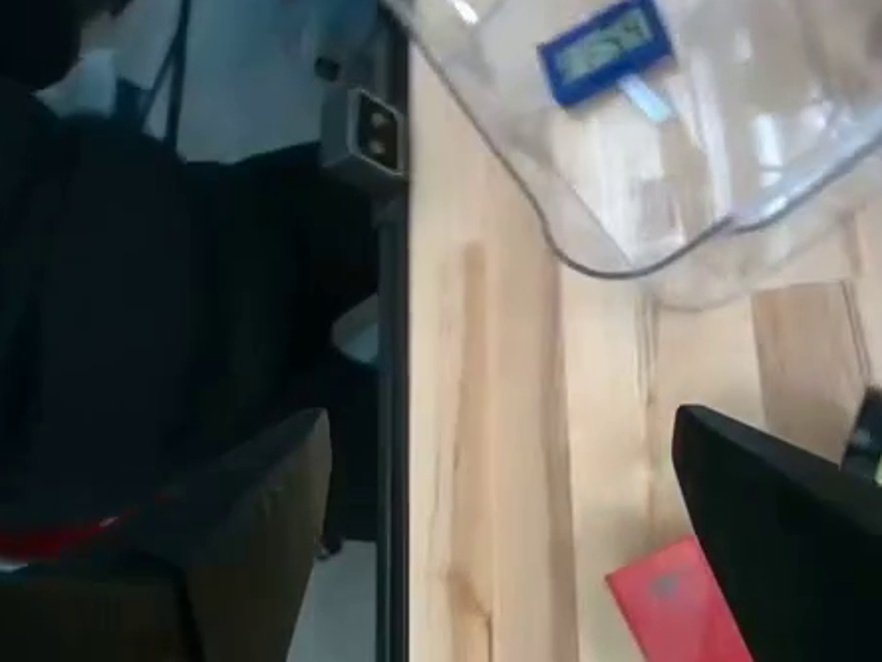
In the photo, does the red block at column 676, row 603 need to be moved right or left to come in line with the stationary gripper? Left
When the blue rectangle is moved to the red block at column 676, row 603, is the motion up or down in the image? Down
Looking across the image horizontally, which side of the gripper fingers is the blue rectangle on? Right
